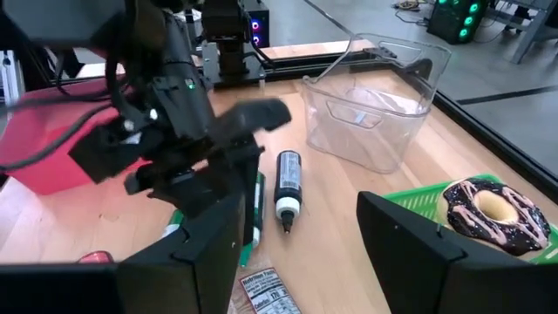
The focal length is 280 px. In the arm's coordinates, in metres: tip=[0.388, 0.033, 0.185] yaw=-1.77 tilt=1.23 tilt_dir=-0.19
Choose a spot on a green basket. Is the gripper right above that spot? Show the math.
Green basket: at (417, 200)
Going straight down, the gripper lands: below the picture
Gap right in the picture ≈ 0.139 m
Gap up in the picture ≈ 0.135 m
Picture right, in the arm's axes = (cos(yaw), sin(yaw)) = (cos(-1.77), sin(-1.77)) = (-0.198, -0.980)
Picture up, in the arm's axes = (-sin(yaw), cos(yaw)) = (0.980, -0.198)
Move = gap right * picture right + gap up * picture up = 0.139 * (-0.198, -0.980) + 0.135 * (0.980, -0.198) = (0.105, -0.163) m
Target = tip + move = (0.388, 0.033) + (0.105, -0.163) = (0.493, -0.130) m
Length of the move = sqrt(0.105^2 + (-0.163)^2) = 0.194 m
Lined up (within 0.02 m)? 0.194 >= 0.02, so no
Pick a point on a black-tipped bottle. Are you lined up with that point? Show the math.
Black-tipped bottle: at (288, 199)
Going straight down, the gripper lands: below the picture
Gap right in the picture ≈ -0.003 m
Gap up in the picture ≈ 0.147 m
Picture right, in the arm's axes = (cos(yaw), sin(yaw)) = (cos(-1.77), sin(-1.77)) = (-0.198, -0.980)
Picture up, in the arm's axes = (-sin(yaw), cos(yaw)) = (0.980, -0.198)
Move = gap right * picture right + gap up * picture up = -0.003 * (-0.198, -0.980) + 0.147 * (0.980, -0.198) = (0.145, -0.026) m
Target = tip + move = (0.388, 0.033) + (0.145, -0.026) = (0.533, 0.007) m
Length of the move = sqrt(0.145^2 + (-0.026)^2) = 0.147 m
Lined up (within 0.02 m)? 0.147 >= 0.02, so no
